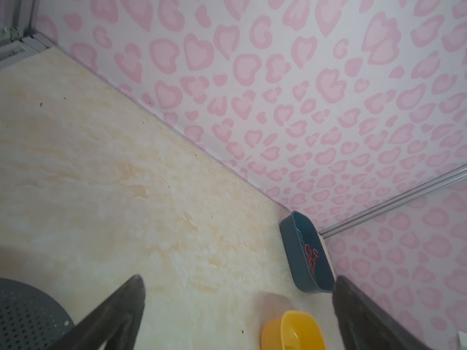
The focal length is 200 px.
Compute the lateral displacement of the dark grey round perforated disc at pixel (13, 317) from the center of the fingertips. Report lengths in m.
It comes to 0.191 m to the left.

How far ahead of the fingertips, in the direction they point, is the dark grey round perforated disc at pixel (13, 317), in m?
It's 0.040 m.

